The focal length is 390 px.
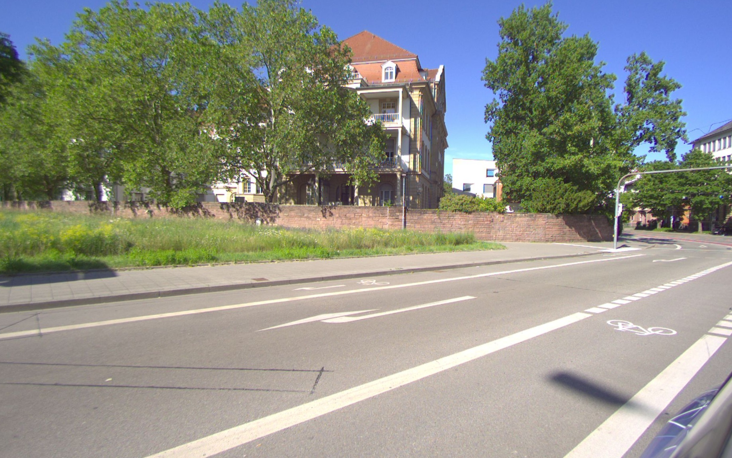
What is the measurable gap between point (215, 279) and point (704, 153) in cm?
9454

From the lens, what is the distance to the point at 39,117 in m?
33.7

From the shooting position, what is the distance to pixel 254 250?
13966mm

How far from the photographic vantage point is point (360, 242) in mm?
17856

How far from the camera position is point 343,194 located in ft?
156

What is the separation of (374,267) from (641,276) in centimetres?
824

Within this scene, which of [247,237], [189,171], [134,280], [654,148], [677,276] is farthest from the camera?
[654,148]

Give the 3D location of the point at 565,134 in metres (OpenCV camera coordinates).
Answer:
(16.53, -7.54, 32.72)

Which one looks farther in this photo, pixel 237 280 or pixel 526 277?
pixel 526 277

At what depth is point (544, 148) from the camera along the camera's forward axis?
39.1m

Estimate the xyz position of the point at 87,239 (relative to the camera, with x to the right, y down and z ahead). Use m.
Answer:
(-7.90, 0.29, 11.17)

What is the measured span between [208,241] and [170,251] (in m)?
2.66

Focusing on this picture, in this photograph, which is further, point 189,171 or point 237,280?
point 189,171

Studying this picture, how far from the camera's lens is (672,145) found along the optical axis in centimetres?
3064

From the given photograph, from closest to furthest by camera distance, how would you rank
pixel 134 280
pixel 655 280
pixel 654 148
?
1. pixel 134 280
2. pixel 655 280
3. pixel 654 148

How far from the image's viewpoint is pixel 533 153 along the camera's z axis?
34513 millimetres

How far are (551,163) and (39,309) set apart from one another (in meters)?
33.5

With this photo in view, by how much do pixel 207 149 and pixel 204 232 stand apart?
1321 cm

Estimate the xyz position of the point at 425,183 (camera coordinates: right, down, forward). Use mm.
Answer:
(6987, -5120, 46457)

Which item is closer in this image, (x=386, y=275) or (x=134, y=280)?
(x=134, y=280)

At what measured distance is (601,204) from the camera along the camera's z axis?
133ft

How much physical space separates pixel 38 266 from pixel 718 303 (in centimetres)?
1488

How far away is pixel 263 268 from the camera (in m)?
11.2
